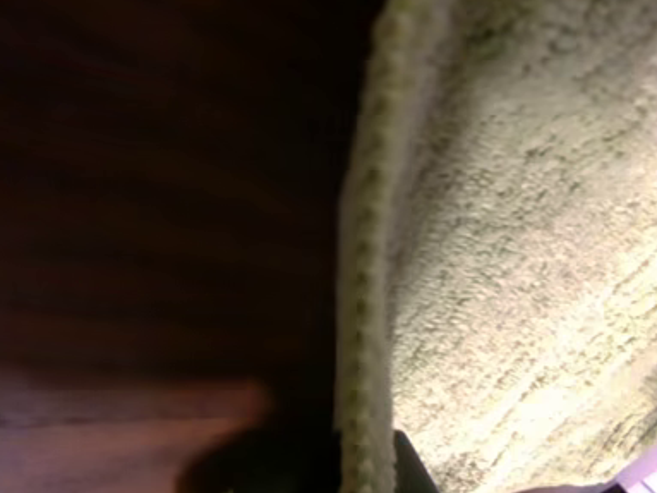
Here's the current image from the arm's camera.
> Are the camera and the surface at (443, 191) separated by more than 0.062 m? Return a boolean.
true
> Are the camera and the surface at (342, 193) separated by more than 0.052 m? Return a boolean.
true
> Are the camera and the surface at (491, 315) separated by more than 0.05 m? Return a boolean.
true
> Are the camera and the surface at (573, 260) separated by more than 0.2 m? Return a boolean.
false
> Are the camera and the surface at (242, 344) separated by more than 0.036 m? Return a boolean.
true
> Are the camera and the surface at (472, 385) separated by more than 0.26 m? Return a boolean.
false
